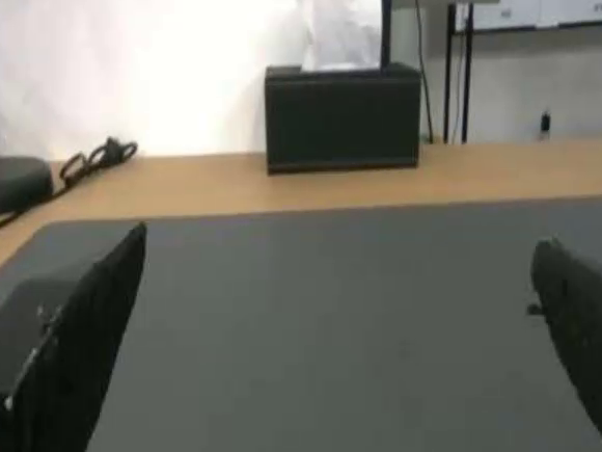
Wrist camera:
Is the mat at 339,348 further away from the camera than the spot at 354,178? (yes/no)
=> no
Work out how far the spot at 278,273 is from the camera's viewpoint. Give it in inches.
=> 17.2 inches
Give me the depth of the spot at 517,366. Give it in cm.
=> 31.7 centimetres
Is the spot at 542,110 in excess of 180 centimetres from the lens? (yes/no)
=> yes
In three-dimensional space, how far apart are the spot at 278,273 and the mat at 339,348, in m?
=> 0.111 metres
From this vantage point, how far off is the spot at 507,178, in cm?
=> 64.4 centimetres
